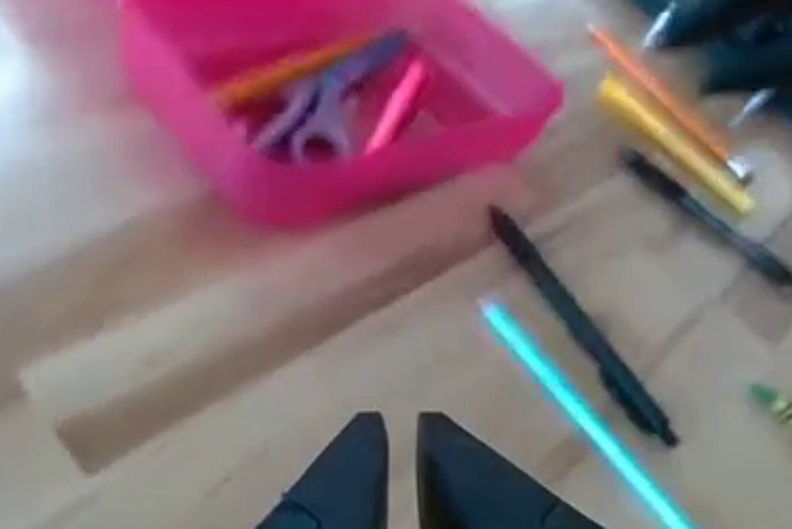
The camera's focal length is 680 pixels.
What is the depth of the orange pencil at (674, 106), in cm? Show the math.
Physical span ≈ 16.0 cm
Opposite edges: (588, 30), (747, 171)
Apparent span = √((747 − 588)² + (171 − 30)²) = 213 px
Distance from the camera = focal length × physical span / apparent span = 680 × 16.0 / 213 = 51.1 cm
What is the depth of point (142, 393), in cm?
23.1
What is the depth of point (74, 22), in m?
0.326
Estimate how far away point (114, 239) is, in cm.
26.2
